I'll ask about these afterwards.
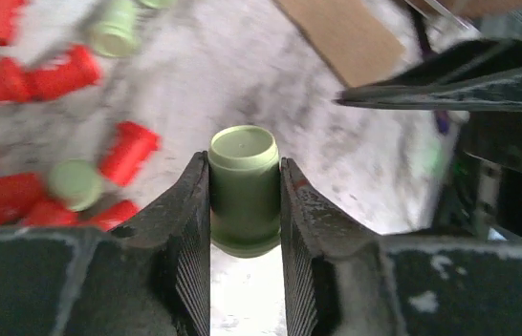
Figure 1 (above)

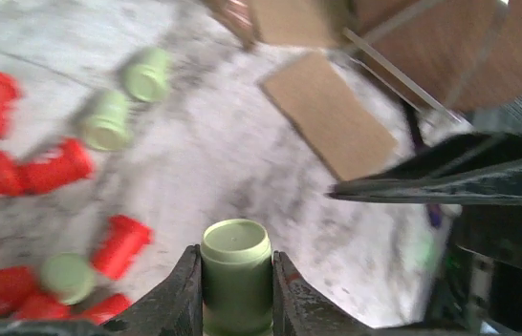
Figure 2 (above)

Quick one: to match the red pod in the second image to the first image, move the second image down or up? Up
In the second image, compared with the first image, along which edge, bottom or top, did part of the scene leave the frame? Bottom
